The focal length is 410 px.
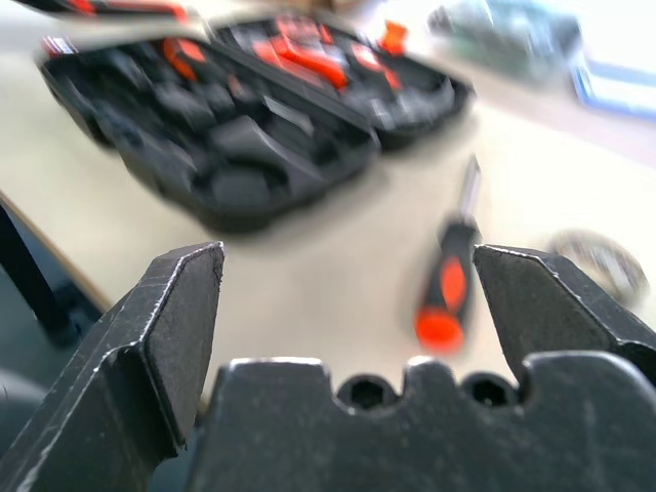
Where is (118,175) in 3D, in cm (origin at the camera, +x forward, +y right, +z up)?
(26.3, -13.2, 4.5)

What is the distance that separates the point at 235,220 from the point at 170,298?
0.161 metres

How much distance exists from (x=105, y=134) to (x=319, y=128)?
14.6cm

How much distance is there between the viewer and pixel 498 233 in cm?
26.5

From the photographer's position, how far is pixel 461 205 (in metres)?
0.282

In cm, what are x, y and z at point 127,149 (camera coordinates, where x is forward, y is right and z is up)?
(24.0, -11.6, 5.7)

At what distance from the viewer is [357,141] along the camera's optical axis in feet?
0.951

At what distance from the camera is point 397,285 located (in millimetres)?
227

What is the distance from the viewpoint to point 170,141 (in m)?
0.282

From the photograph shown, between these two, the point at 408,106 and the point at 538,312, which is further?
the point at 408,106

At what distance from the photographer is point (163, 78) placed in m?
0.333

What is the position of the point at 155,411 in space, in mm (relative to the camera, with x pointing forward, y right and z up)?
(62, -26, -26)

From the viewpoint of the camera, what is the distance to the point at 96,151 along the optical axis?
0.278 metres

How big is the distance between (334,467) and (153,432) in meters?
0.037

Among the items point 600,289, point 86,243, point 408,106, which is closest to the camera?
point 600,289

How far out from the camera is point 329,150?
293mm

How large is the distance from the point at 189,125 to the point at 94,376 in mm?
256

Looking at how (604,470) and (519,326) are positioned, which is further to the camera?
(519,326)

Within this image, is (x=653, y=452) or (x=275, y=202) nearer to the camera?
(x=653, y=452)

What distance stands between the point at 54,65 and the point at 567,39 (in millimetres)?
538

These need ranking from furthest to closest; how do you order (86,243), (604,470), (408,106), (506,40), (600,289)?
(506,40)
(408,106)
(86,243)
(600,289)
(604,470)

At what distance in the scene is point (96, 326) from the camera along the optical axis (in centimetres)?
6.2

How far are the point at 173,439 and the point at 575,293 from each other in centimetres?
7.1
